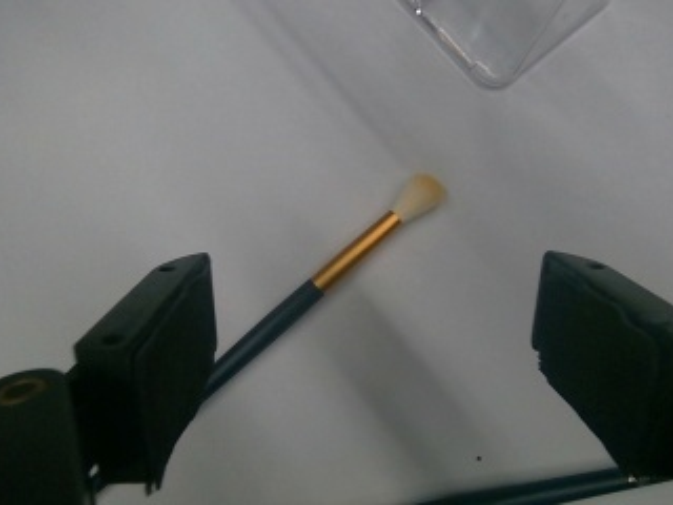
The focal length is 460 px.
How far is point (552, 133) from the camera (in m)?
0.16
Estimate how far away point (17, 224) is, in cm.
16.9
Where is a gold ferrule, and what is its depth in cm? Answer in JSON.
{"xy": [381, 228], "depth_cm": 15.6}
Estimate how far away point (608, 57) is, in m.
0.16
